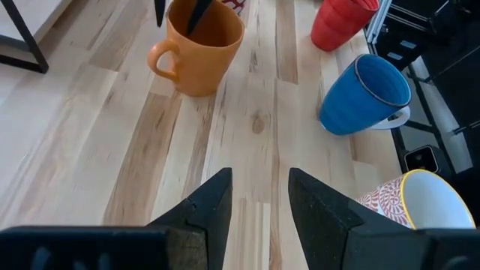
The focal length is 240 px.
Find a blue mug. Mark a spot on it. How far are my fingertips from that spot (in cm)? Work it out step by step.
Where the fingertips would meet: pixel (264, 179), depth ~ 11.0 cm
Blue mug: pixel (369, 94), depth ~ 29.4 cm
Forward = object depth - fingertip depth = 29.4 - 11.0 = 18.4 cm
Right of the fingertips ~ 14.5 cm
Down from the fingertips ~ -7.0 cm
Straight-line distance = sqrt(forward**2 + right**2 + down**2) = sqrt(18.4**2 + 14.5**2 + (-7.0)**2) = 24.5 cm
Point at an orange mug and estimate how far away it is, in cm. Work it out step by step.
Pixel: (204, 51)
Opposite edges: (167, 30), (230, 62)
Size in the image = sqrt((230 - 167)**2 + (62 - 30)**2) = 71 px
True size ~ 7.7 cm
Distance from the camera = focal length * true size / size in the image = 240 * 7.7 / 71 = 26.0 cm
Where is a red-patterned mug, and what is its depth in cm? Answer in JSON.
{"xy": [417, 199], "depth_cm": 25.5}
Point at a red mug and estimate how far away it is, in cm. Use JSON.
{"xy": [343, 15], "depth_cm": 41.2}
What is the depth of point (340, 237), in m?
0.064
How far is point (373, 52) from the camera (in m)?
0.543
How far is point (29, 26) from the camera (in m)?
0.256
